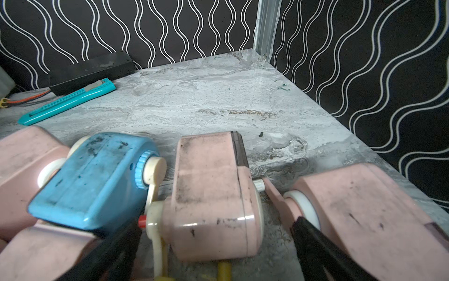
The fingertips would draw even with the pink sharpener seen at (x=209, y=182) after a forward move of 2.2 cm.
The left/right displacement of the pink sharpener seen at (x=209, y=182) relative to the tool tip is 0.8 cm to the left.
